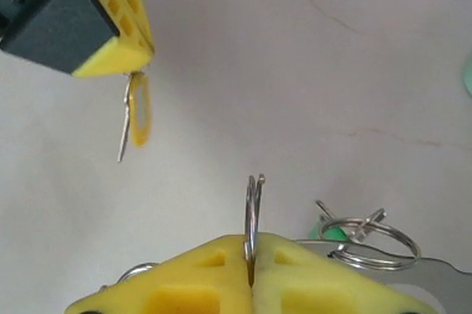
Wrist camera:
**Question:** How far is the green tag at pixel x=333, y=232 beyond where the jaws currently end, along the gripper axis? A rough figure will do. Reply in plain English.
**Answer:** Approx. 7 inches.

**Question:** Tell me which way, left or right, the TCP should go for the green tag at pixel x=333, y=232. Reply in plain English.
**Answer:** My answer: right.

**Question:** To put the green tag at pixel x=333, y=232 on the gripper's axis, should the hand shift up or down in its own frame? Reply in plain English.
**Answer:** The gripper should go down.

